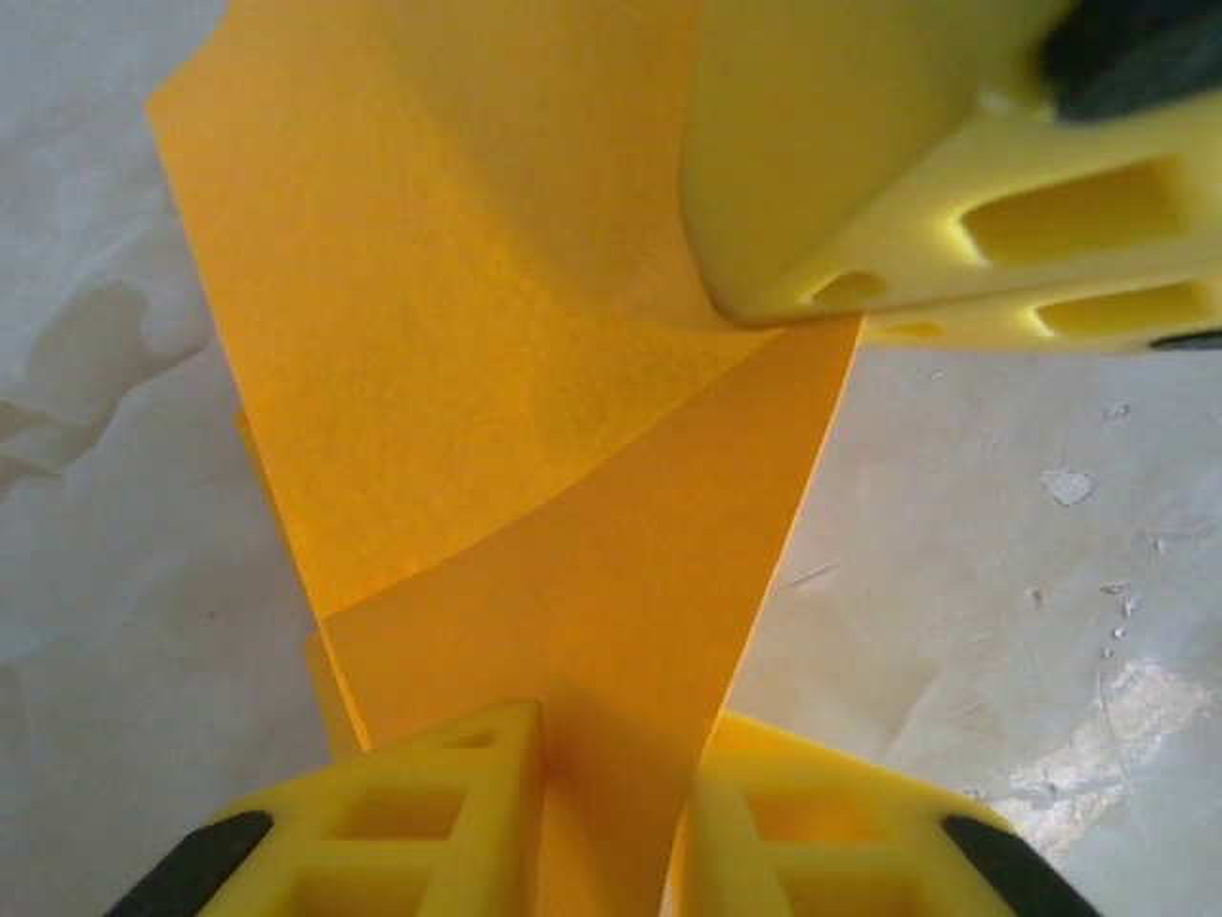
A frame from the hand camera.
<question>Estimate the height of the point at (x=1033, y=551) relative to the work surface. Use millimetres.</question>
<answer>About 0 mm</answer>
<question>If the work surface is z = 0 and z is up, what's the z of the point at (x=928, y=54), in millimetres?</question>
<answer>About 98 mm</answer>
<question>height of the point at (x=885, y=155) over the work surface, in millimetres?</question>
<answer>About 93 mm</answer>
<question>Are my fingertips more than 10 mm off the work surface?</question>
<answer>Yes</answer>
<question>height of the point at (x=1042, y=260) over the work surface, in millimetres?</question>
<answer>About 84 mm</answer>
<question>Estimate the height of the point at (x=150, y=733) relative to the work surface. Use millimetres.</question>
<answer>About 0 mm</answer>
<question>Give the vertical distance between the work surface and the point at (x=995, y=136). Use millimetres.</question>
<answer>About 98 mm</answer>
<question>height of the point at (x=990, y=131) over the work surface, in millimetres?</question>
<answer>About 98 mm</answer>
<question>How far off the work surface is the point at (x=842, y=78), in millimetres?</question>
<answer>About 93 mm</answer>
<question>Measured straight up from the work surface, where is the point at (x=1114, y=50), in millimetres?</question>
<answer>About 102 mm</answer>
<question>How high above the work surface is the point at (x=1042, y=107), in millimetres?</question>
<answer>About 100 mm</answer>
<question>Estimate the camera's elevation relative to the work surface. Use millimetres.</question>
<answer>About 126 mm</answer>
